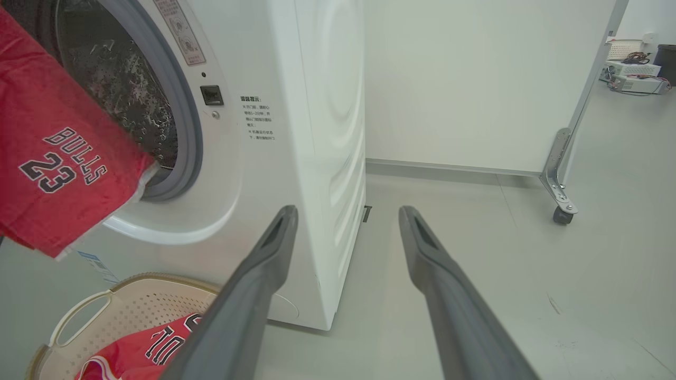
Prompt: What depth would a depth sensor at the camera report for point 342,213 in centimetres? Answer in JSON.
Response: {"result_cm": 55.6}

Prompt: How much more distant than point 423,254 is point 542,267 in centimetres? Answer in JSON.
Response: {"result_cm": 55.0}

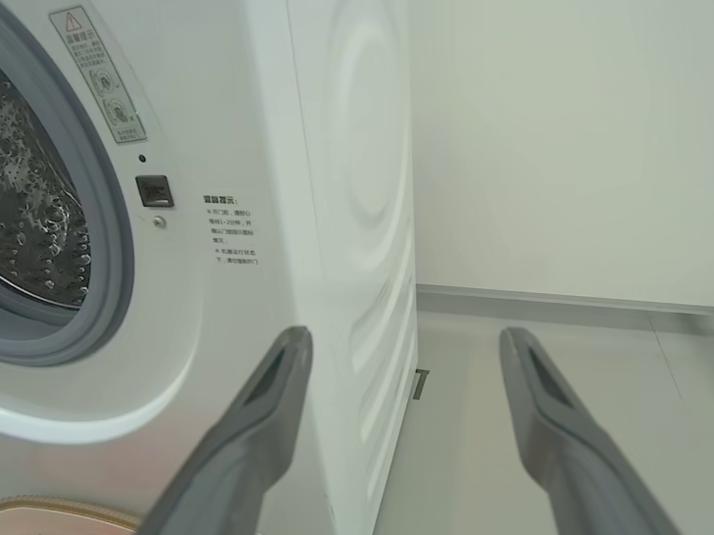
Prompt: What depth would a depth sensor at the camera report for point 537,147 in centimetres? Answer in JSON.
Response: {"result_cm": 85.4}

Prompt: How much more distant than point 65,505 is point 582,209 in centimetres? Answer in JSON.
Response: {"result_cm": 37.7}

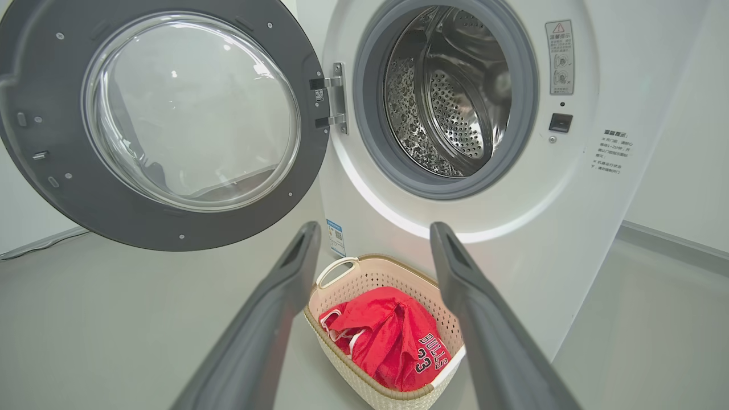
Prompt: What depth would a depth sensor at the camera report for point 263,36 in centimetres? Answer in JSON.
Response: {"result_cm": 46.1}

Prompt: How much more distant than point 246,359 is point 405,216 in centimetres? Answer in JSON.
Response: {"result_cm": 53.7}

